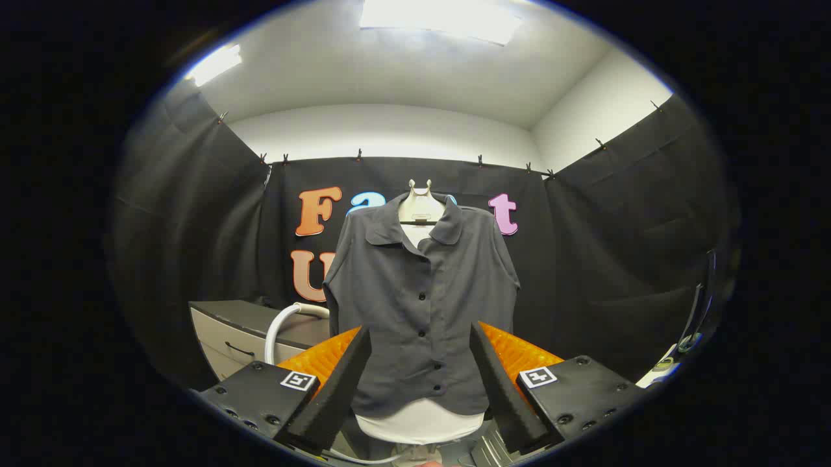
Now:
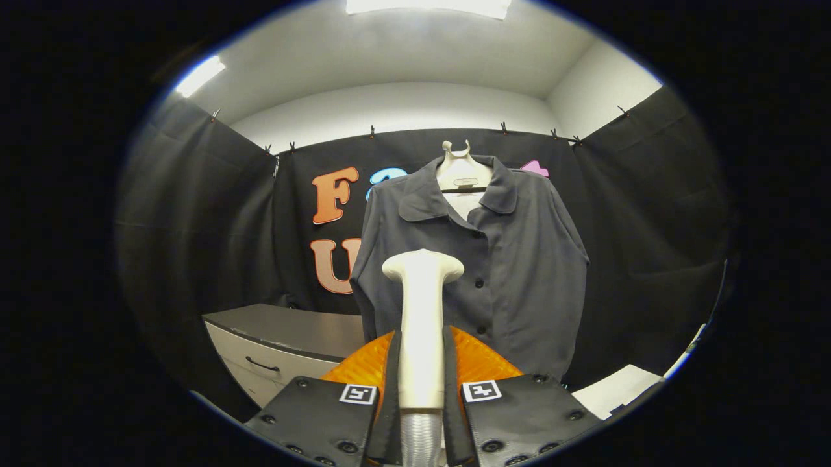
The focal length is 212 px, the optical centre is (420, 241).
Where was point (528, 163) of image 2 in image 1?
[496, 197]
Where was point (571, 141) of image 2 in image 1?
[544, 175]
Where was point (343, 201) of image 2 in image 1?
[324, 217]
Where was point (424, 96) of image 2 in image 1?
[413, 123]
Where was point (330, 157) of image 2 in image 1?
[318, 175]
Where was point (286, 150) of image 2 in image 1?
[279, 161]
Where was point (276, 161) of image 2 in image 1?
[269, 170]
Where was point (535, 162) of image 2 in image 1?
[504, 195]
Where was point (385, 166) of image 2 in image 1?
[367, 189]
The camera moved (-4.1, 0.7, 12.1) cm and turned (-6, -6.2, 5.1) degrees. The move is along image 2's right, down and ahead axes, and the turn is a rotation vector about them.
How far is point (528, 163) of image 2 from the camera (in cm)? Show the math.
In image 1: (496, 197)
Lens distortion: too large to triangulate
Depth by eye ~ 105.0 cm
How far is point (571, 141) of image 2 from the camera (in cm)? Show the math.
In image 1: (544, 175)
Lens distortion: too large to triangulate
Depth by eye ~ 110.2 cm
